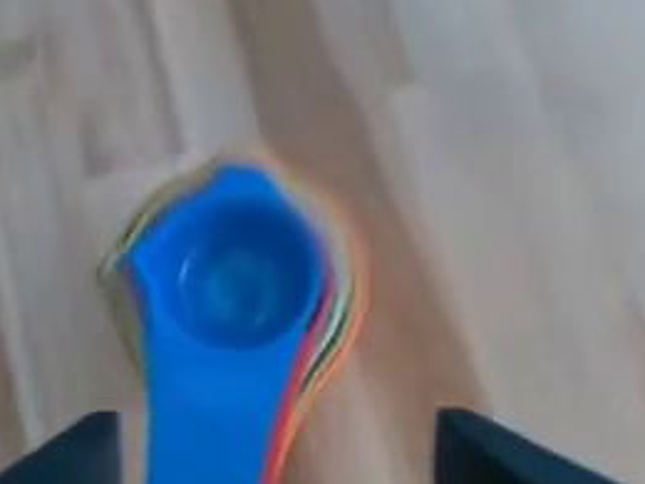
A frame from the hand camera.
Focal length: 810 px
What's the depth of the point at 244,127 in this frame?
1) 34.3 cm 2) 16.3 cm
1
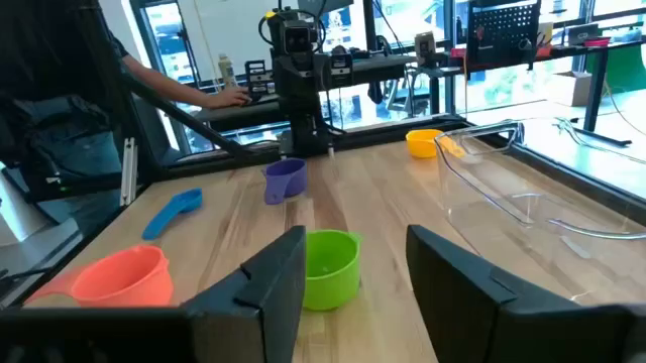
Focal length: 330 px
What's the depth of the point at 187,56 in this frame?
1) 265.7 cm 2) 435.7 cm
1
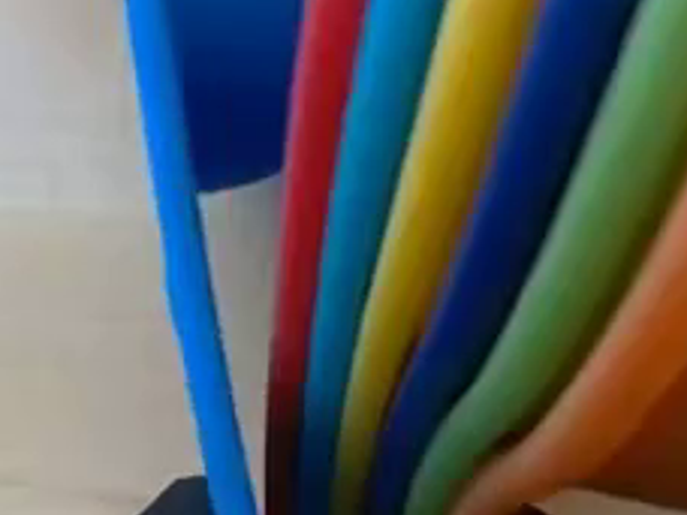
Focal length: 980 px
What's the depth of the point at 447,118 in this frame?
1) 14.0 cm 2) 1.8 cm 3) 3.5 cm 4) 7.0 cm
4
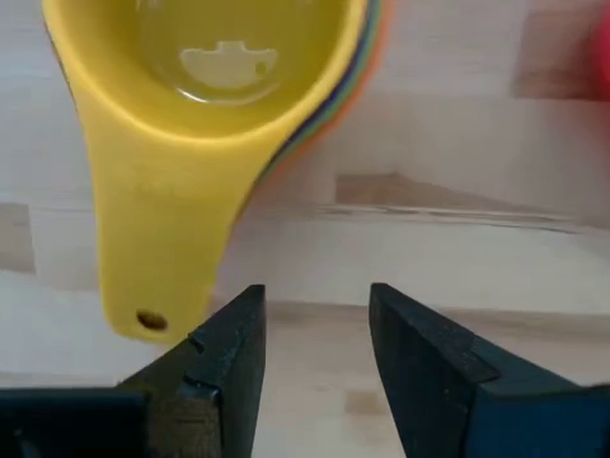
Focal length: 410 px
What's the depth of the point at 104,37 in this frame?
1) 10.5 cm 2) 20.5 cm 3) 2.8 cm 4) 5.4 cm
1
